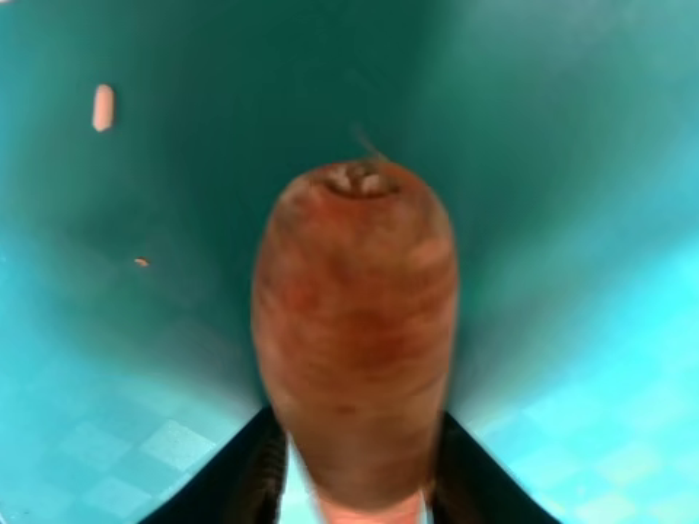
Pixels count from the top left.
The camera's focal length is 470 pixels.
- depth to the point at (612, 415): 3.8 in
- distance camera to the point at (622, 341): 3.4 in
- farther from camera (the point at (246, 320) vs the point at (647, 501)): The point at (647, 501)
